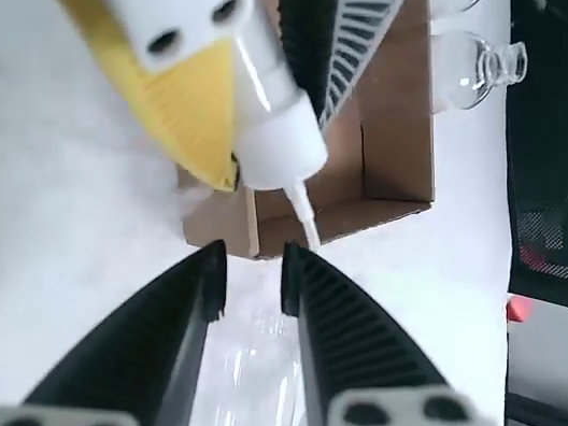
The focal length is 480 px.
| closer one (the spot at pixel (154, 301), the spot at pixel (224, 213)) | spot at pixel (154, 301) |
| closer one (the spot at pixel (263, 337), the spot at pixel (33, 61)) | spot at pixel (33, 61) |
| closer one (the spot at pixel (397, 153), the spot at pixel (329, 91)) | spot at pixel (329, 91) |
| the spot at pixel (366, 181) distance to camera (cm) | 34.4 |
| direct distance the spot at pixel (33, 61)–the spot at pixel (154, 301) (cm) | 13.8 |
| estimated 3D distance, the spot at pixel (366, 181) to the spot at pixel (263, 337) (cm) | 13.2 |
